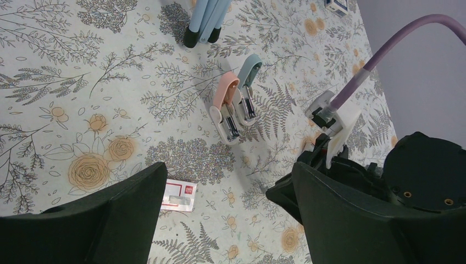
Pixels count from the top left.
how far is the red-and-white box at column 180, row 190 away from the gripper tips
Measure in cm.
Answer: 16.8 cm
